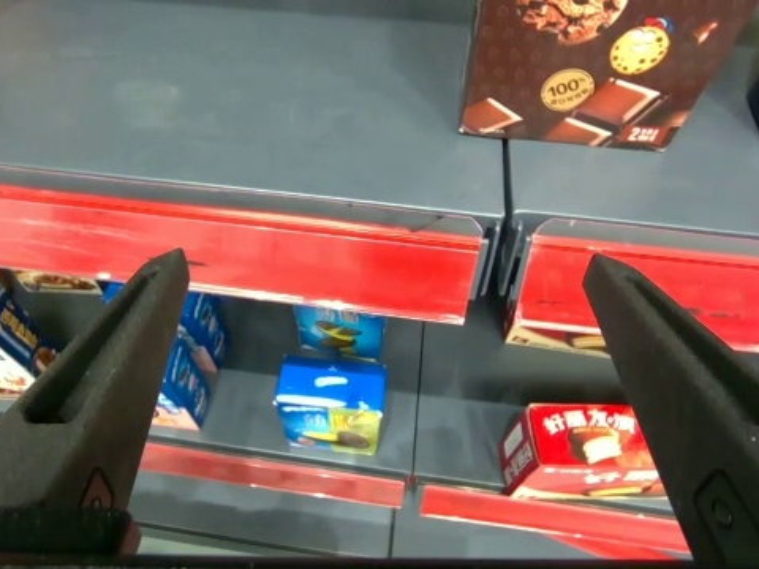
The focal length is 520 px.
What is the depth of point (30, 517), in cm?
6.2
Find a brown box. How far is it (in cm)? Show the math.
Location: (593, 64)
Opposite edges: (465, 75), (715, 75)
Size in the image = 715 - 465 = 250 px
Actual size ≈ 9.3 cm
Distance from the camera = focal length × actual size / size in the image = 520 × 9.3 / 250 = 19.3 cm
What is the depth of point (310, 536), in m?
0.687
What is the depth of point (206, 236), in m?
0.219
